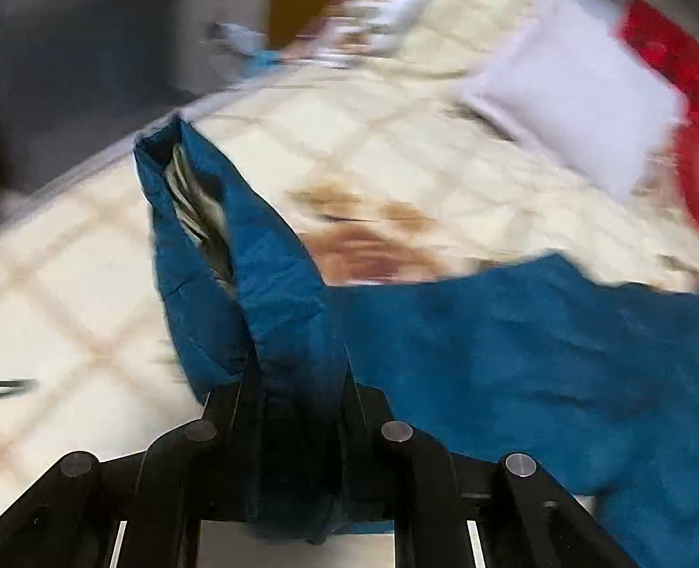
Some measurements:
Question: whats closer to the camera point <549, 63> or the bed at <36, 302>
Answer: bed at <36, 302>

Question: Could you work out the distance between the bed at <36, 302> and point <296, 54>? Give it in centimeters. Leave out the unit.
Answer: 66.3

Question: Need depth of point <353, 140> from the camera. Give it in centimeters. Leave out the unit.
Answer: 44.6

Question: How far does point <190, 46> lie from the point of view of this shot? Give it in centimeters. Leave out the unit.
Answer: 118.6

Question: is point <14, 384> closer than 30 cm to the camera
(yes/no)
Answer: yes

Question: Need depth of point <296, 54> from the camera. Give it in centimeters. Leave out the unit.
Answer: 69.2

